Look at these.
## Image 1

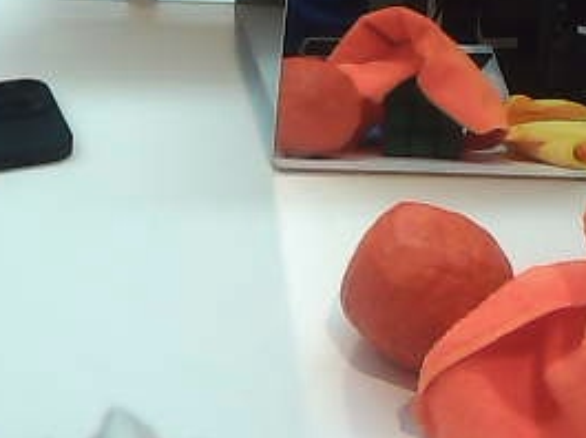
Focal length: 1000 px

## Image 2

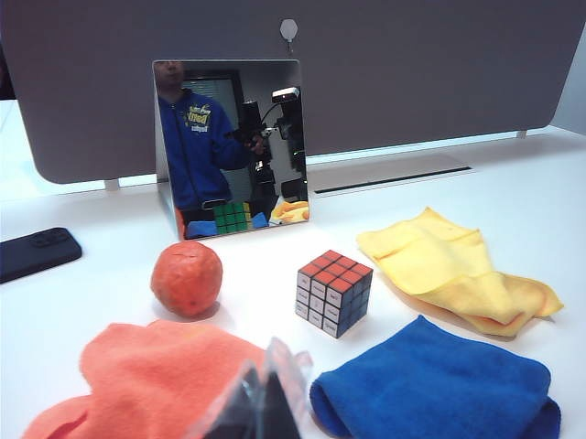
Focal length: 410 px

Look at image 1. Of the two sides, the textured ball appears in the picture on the right.
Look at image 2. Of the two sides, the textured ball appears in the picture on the left.
